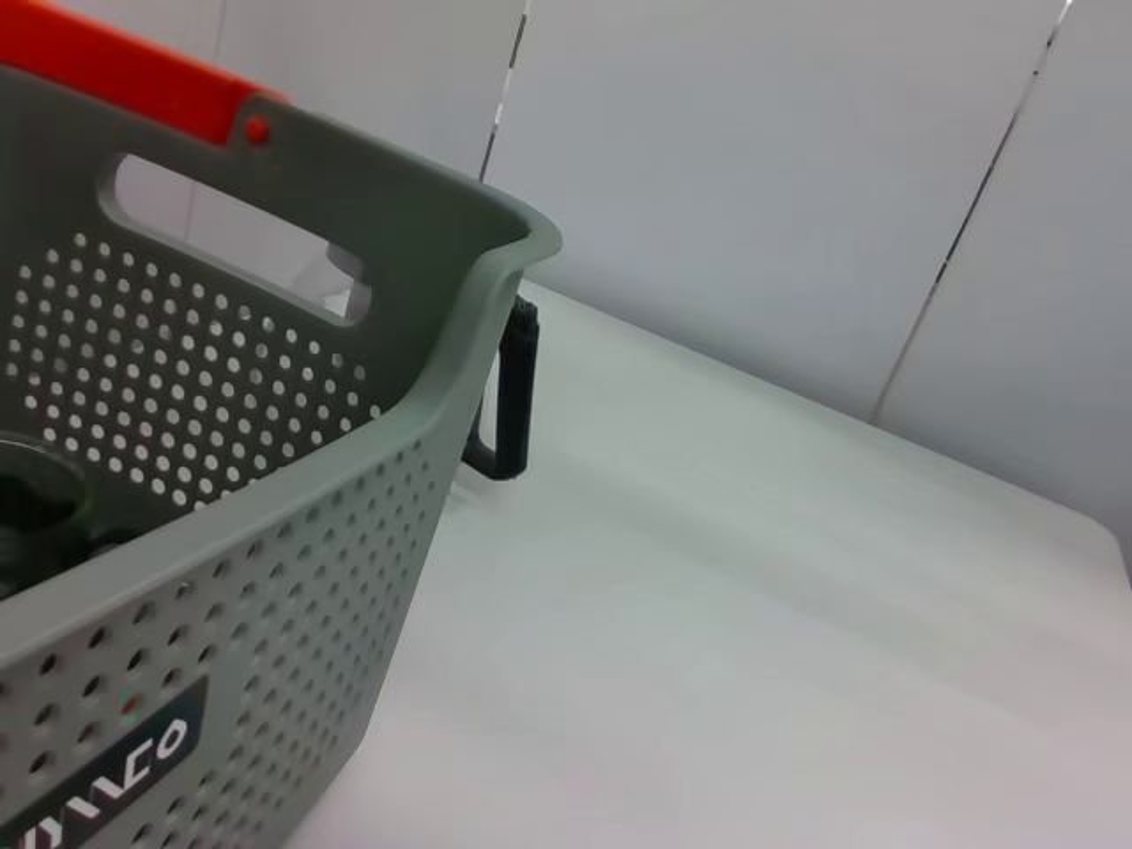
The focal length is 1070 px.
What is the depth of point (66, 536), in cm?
35.0
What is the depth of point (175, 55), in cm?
37.0
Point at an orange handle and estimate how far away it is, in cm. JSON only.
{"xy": [48, 43], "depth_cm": 37.4}
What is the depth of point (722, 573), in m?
0.57
